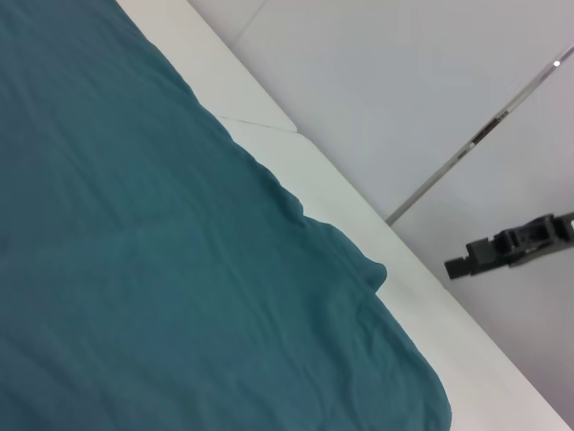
What's the as-the-crow-flies distance from point (75, 4) to point (393, 262), in millimeters?
=> The straight-line distance between point (75, 4) and point (393, 262) is 459 mm.
If I'm looking through this camera, how far away is point (393, 262), in millimeters?
=> Point (393, 262) lies at roughly 724 mm from the camera.
Measure the straight-line distance from point (303, 292) to point (421, 78). Answer in millimeters.
=> Between point (303, 292) and point (421, 78), the distance is 441 mm.
